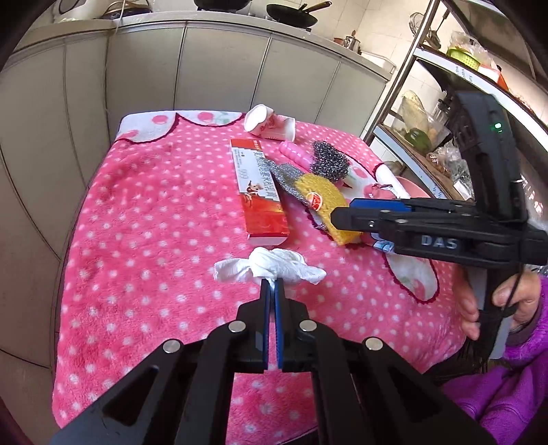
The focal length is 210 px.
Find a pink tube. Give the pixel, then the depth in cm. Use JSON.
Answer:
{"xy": [294, 154], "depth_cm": 29.7}

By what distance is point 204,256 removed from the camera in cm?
17.0

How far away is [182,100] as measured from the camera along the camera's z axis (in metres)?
0.815

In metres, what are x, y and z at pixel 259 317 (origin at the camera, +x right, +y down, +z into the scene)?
(-0.006, 0.037, 0.087)

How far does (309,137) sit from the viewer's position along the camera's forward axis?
1.273 ft

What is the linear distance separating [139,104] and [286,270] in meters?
1.116

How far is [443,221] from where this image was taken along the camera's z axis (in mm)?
90

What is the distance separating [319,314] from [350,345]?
95mm

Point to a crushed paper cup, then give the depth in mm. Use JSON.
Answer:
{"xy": [269, 122], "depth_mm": 318}

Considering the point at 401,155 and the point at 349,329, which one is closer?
the point at 349,329

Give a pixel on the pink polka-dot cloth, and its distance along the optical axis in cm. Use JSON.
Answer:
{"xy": [154, 219], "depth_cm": 17.6}

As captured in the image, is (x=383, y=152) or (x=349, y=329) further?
(x=383, y=152)

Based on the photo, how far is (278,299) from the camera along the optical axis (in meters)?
0.101

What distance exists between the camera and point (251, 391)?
10.9cm

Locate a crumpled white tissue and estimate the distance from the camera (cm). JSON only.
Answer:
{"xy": [270, 267], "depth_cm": 12.3}

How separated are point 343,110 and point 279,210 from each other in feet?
3.978

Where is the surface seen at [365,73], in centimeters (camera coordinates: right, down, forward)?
(54.0, -92.8, 87.4)

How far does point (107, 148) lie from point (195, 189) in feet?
3.561

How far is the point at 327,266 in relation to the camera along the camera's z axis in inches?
7.89

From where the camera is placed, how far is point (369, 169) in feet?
1.262

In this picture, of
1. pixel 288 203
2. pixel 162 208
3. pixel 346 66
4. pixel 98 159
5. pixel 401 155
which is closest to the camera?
pixel 162 208

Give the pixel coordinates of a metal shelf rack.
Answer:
[406, 64]
